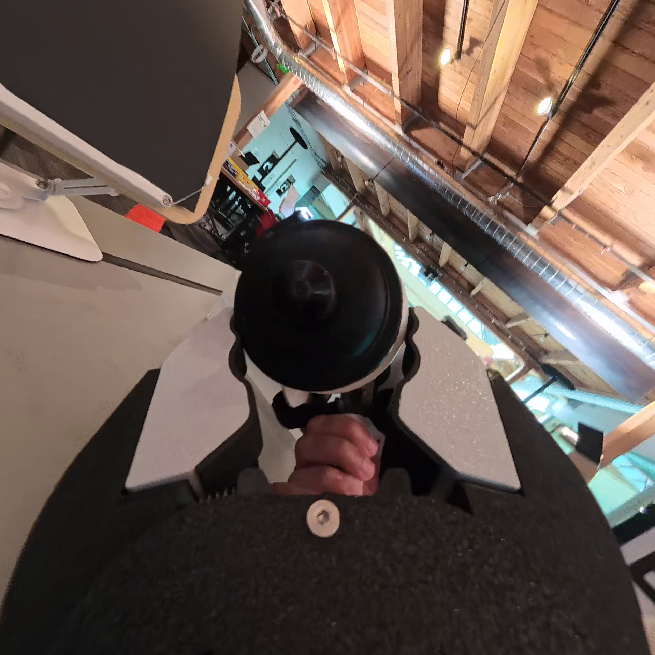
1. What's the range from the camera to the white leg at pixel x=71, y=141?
23.9 cm
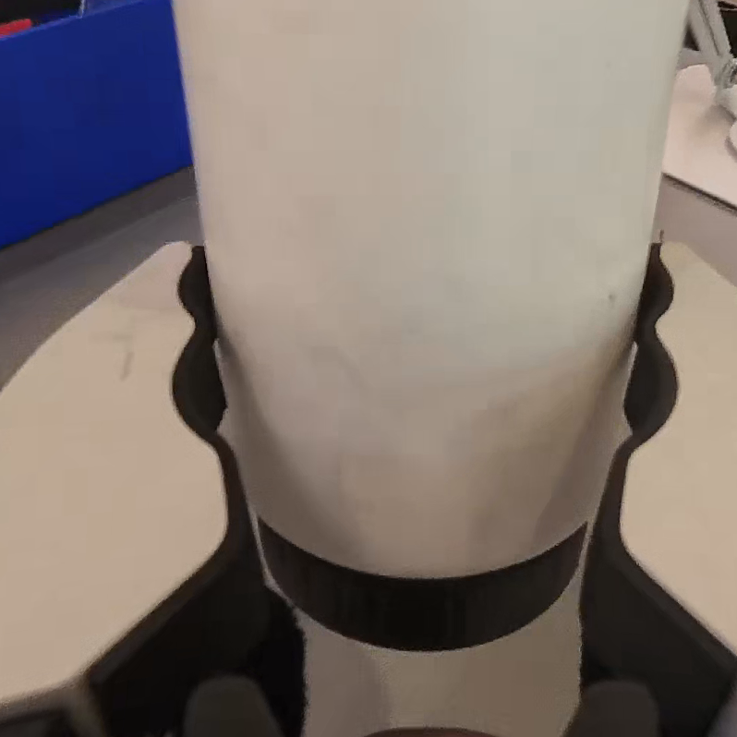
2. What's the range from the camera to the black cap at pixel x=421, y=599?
12.4 cm
